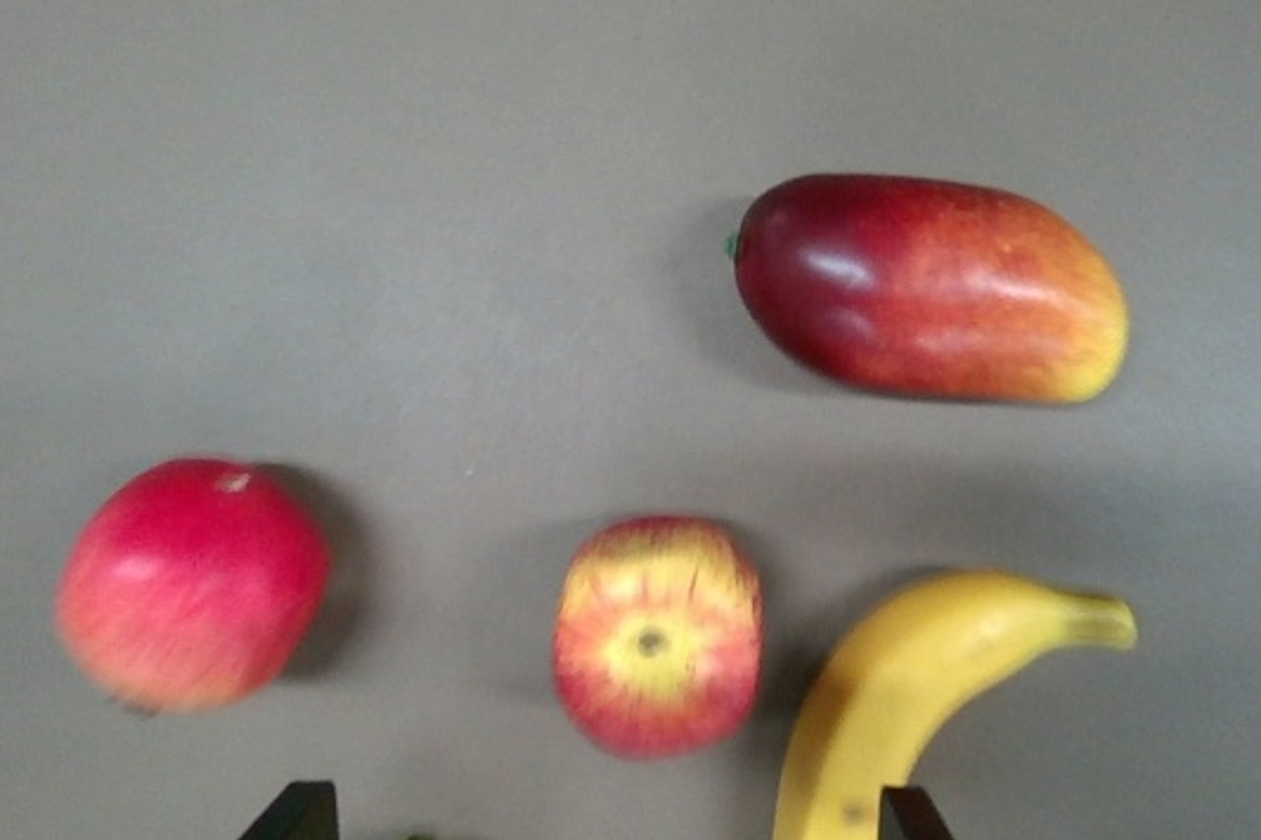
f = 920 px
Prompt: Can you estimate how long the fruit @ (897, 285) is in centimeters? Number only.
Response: 11.7

